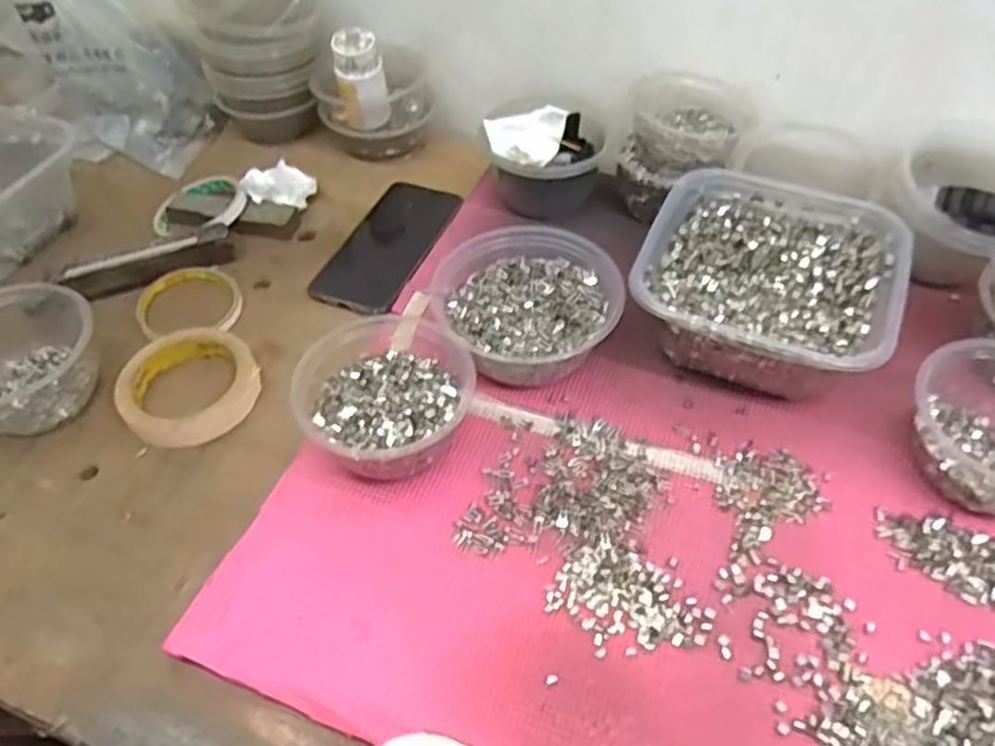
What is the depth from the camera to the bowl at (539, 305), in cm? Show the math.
Edges: (431, 303), (625, 303)
True span across the line of sight: about 14.6 cm
Apparent span = 625 - 431 = 194 px
Focal length: about 740 px
Distance = focal length * true span / apparent span = 740 * 14.6 / 194 = 55.7 cm
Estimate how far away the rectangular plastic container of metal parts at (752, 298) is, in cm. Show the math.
Edges: (634, 260), (903, 320)
True span across the line of sight: about 20.6 cm
Apparent span = sqrt((903 - 634)^2 + (320 - 260)^2) = 276 px
Distance = focal length * true span / apparent span = 740 * 20.6 / 276 = 55.2 cm
